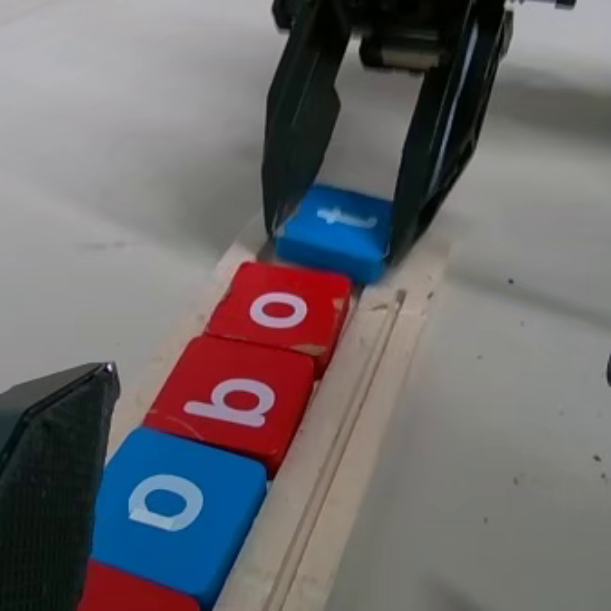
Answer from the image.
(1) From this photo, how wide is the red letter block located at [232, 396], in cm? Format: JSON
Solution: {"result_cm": 3}
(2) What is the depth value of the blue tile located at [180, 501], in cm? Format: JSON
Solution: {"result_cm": 14}
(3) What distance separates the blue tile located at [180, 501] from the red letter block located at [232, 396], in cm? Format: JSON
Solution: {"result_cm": 3}
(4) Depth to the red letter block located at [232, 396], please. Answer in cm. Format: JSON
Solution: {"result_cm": 16}
